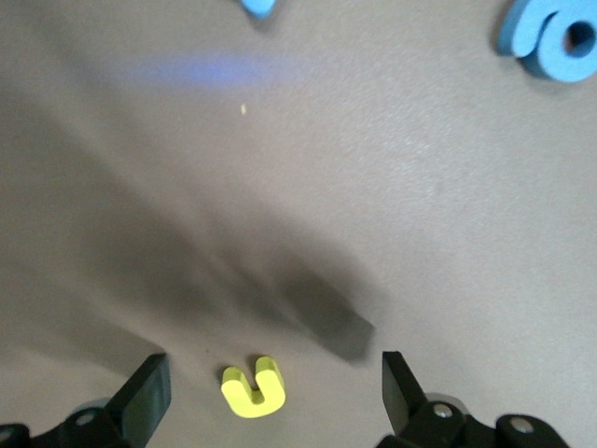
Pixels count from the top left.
From the fingertips, the distance to the yellow u-shaped letter at pixel (256, 408) comes to 0.02 m.
